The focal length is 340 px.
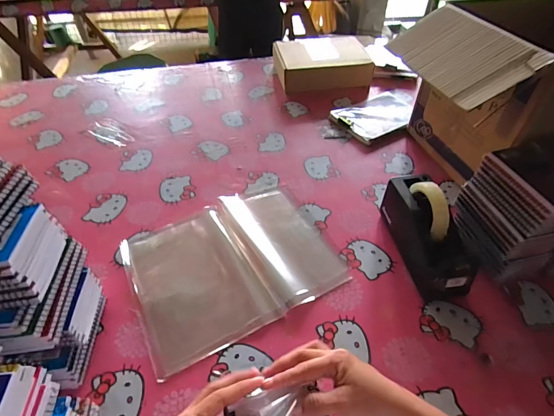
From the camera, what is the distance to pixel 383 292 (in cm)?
56.0

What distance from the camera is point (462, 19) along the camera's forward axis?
629 mm

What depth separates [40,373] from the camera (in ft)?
0.962

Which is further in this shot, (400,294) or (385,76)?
(385,76)

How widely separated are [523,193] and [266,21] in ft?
5.490

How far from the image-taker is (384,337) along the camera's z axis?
1.661 feet

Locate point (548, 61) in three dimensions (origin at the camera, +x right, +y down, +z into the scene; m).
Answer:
(0.393, -0.212, 0.493)

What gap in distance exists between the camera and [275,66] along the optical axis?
109.3 cm

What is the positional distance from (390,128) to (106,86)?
0.843 m

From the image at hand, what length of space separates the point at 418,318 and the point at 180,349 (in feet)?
1.190

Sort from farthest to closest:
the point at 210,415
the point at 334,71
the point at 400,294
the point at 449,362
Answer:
the point at 334,71, the point at 400,294, the point at 449,362, the point at 210,415

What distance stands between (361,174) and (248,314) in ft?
1.339

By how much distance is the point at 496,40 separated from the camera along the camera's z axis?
22.32 inches

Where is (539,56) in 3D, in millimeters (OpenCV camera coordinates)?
(392, -226, 507)

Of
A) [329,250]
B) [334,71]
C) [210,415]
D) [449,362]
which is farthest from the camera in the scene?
[334,71]

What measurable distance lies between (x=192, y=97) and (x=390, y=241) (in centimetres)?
70.7

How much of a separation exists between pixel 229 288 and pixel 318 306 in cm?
14.9

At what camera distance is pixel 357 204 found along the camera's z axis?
69.8cm

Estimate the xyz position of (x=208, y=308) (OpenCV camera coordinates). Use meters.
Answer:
(-0.109, 0.159, 0.539)

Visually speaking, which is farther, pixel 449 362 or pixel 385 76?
pixel 385 76

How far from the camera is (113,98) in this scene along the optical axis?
99.3 cm

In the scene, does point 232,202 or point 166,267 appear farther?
point 232,202

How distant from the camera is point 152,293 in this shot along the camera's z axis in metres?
0.555
